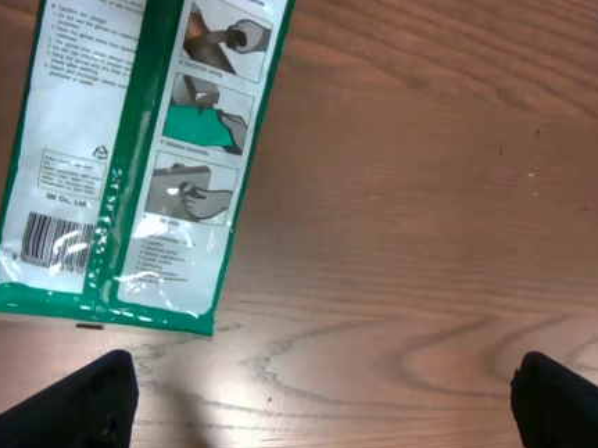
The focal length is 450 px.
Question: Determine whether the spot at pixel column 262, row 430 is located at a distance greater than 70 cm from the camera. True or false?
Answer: False.

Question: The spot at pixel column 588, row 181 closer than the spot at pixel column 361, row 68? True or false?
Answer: False.

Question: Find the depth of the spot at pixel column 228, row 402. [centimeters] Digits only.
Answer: 34.2

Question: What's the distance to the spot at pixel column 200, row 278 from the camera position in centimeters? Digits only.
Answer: 30.2

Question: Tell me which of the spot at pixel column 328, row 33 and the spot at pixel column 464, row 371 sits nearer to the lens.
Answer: spot at pixel column 328, row 33

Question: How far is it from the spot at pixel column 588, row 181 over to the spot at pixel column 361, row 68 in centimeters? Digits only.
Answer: 23.5

